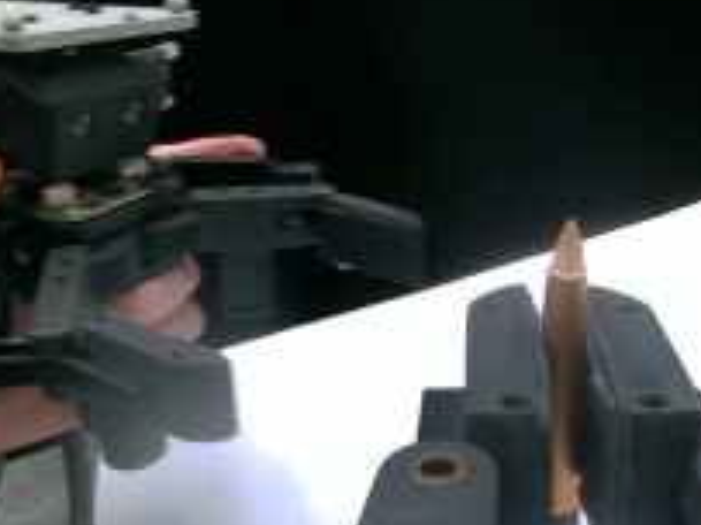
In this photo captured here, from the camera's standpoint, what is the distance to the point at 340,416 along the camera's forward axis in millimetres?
435

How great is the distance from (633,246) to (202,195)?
0.379 meters

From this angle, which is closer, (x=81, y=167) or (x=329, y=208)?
(x=81, y=167)

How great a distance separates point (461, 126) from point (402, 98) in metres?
0.115

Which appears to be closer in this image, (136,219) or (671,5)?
(136,219)

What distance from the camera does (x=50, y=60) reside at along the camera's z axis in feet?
0.792

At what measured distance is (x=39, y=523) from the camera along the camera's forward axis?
5.089 feet

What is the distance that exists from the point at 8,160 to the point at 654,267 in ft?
1.342

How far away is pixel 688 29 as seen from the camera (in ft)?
4.348

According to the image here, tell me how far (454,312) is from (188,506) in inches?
8.36

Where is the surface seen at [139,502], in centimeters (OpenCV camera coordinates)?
(-10.7, 12.5, 41.0)

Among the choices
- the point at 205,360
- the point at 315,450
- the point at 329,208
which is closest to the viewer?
the point at 205,360

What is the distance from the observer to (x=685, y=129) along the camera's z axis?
1.387 m

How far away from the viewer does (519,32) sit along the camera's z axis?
4.045 ft

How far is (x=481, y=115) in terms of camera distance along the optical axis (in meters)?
1.260

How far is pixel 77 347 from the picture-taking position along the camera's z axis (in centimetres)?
19.6

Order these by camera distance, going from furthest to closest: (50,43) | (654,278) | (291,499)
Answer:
(654,278) → (291,499) → (50,43)

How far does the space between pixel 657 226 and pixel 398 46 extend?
709 millimetres

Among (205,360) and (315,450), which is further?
(315,450)

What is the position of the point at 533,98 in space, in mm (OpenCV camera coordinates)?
(316, -284, 1275)

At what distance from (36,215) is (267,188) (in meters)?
0.072

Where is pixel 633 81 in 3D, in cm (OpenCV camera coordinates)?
(51.7, -33.4, 132.2)

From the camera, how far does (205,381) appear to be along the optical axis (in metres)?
0.178
